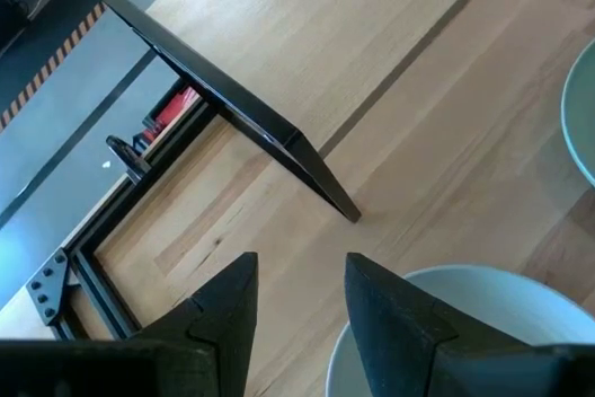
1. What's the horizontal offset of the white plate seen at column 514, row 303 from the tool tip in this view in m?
right 0.163
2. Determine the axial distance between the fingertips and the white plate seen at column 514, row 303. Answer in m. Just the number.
0.124
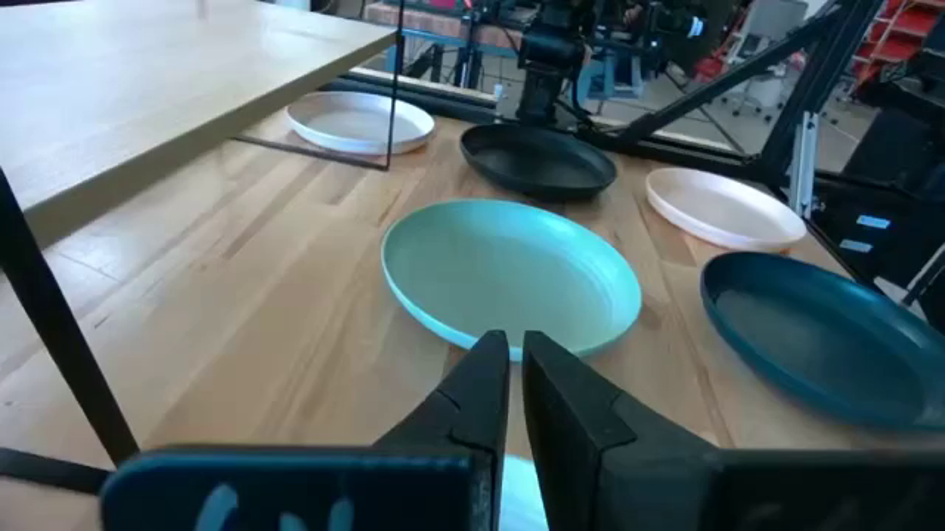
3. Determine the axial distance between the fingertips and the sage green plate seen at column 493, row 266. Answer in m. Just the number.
0.277
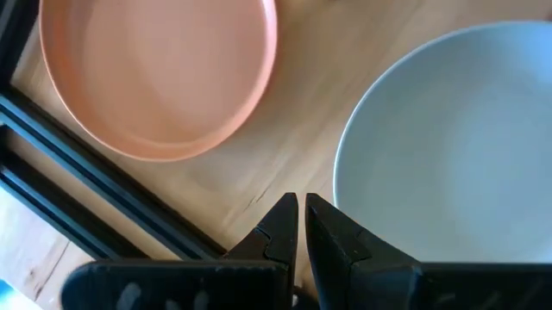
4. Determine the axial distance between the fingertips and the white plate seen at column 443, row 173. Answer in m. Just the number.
0.089
